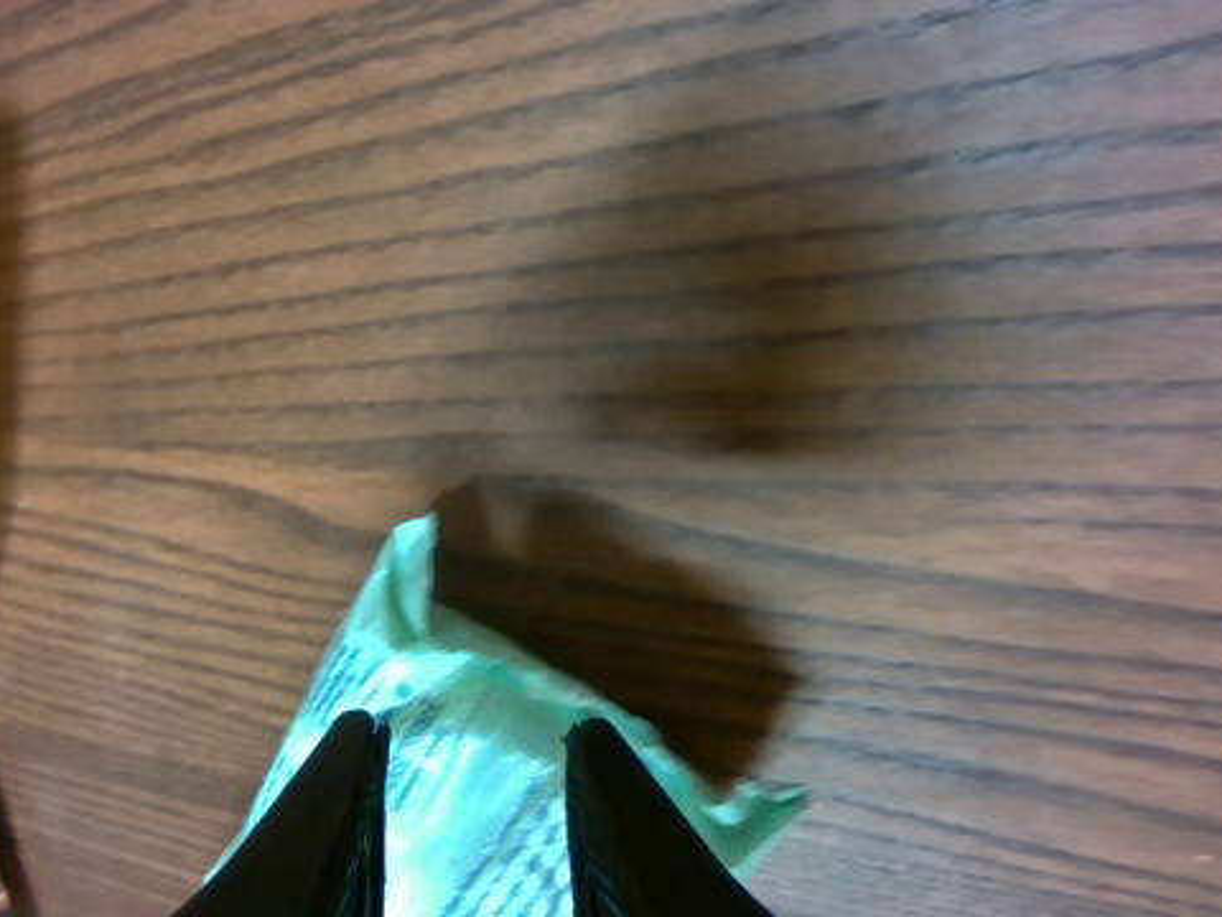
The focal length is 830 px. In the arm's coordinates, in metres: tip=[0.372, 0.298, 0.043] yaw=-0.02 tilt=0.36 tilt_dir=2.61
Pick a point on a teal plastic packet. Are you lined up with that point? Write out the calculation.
Teal plastic packet: at (469, 699)
Spot straight below the gripper: (589, 592)
Offset right in the picture ≈ -0.011 m
Offset up in the picture ≈ -0.007 m
Picture right, in the arm's axes = (cos(yaw), sin(yaw)) = (cos(-0.02), sin(-0.02)) = (1.000, -0.020)
Picture up, in the arm's axes = (-sin(yaw), cos(yaw)) = (0.020, 1.000)
Move = offset right × picture right + offset up × picture up = -0.011 × (1.000, -0.020) + (-0.007) × (0.020, 1.000) = (-0.011, -0.007) m
Goal = tip + move = (0.372, 0.298) + (-0.011, -0.007) = (0.361, 0.291) m
Length of the move = √((-0.011)² + (-0.007)²) = 0.013 m
Lined up (within 0.02 m)? 0.013 < 0.02, so yes
